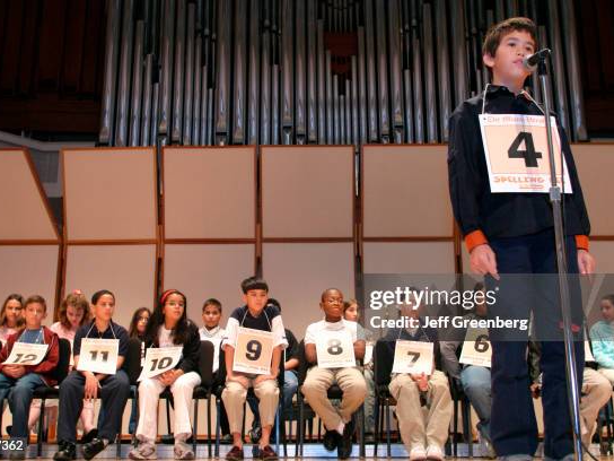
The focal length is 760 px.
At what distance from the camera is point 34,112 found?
8.90 m

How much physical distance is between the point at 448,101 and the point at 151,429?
5282mm

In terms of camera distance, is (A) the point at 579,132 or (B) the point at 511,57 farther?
(A) the point at 579,132

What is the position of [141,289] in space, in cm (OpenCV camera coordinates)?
(-160, 57, 729)

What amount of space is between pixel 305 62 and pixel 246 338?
4.73 m

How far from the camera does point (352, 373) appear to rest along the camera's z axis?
519 cm

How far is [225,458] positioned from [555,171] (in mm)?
3232

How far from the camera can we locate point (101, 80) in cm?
905

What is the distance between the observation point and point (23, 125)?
29.1 feet

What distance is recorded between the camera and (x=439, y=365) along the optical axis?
409 cm

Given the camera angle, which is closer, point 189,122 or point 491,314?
point 491,314

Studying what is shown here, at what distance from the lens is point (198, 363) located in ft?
17.3

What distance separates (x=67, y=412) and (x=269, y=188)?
318cm

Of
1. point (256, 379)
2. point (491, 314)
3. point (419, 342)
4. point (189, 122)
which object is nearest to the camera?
point (491, 314)

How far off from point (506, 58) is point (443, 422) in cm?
286

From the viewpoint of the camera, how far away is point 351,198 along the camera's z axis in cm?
736

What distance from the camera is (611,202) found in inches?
284

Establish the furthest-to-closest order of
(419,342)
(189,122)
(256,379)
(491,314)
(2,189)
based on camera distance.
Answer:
(189,122), (2,189), (256,379), (419,342), (491,314)

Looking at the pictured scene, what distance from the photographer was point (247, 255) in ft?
24.2

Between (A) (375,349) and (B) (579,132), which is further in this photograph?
(B) (579,132)

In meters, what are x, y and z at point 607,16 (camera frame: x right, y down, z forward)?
(3.58, -2.55, 9.05)

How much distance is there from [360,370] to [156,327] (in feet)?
4.89

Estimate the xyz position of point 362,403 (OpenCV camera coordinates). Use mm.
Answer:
(378, 1174, 5124)
